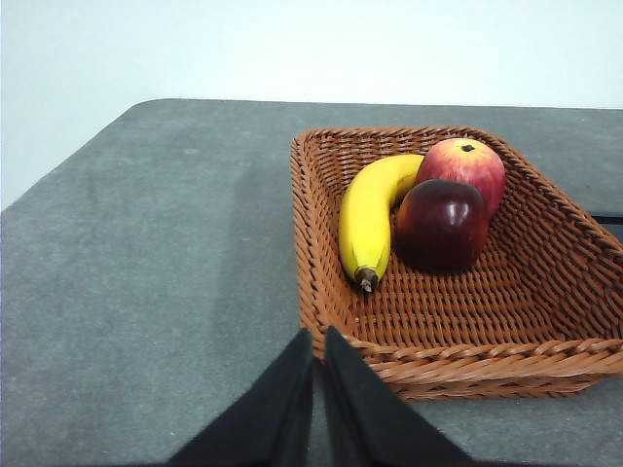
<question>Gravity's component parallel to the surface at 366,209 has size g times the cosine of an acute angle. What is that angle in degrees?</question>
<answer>81</answer>
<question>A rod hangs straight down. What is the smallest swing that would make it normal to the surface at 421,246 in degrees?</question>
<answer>86</answer>
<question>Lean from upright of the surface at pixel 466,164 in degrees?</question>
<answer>63</answer>
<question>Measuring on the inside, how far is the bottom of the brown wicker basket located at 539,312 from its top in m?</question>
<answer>0.05</answer>
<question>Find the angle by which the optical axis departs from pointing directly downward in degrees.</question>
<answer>57</answer>
